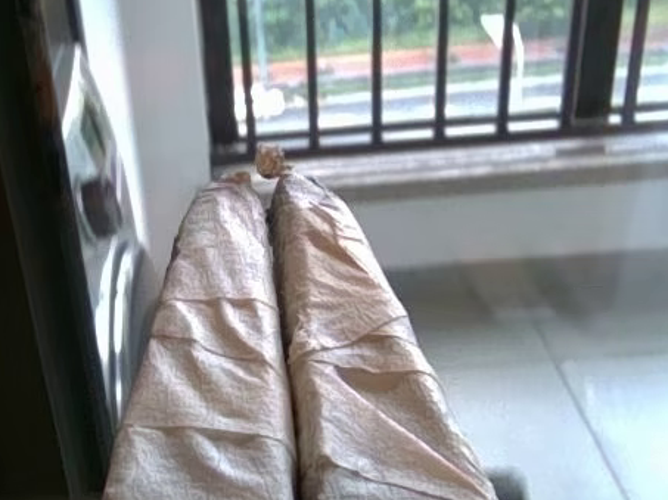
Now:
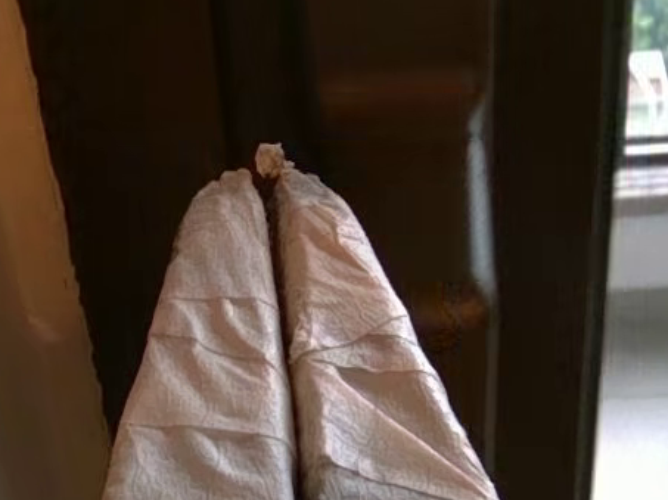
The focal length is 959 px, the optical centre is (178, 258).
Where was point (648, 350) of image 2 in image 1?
[470, 323]
